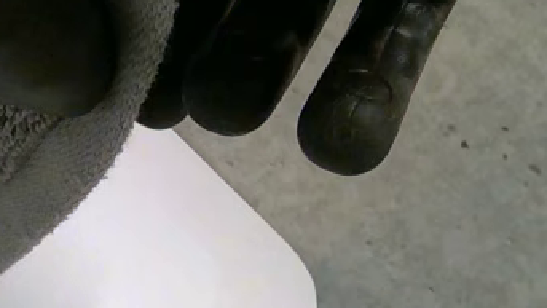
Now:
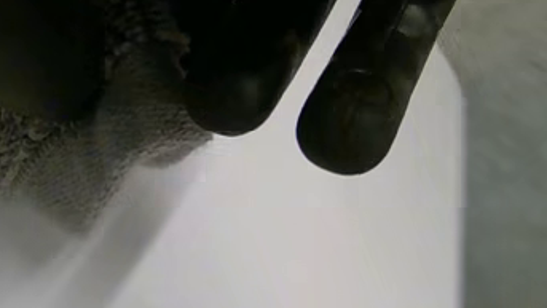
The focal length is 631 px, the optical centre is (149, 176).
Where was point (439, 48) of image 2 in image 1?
[284, 240]
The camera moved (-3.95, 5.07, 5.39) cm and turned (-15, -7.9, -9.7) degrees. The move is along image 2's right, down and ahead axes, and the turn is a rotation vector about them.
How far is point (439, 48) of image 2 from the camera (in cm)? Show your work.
Match in image 1: (284, 240)
Lens distortion: small
Corrected for the turn = (284, 240) rotated by (15, 7.9, 9.7) degrees = (380, 104)
Shift in x = 380 - 439 = -59 px
Pixels from centre = 380 - 149 = 231 px
Depth = (focal length * move right - pixels from centre * move ahead) / shift = (631 * (-3.95) - 231 * 5.39) / (-59) = (-2492.45 - 1245.09) / (-59) = -3737.54 / (-59) = 63.3 cm
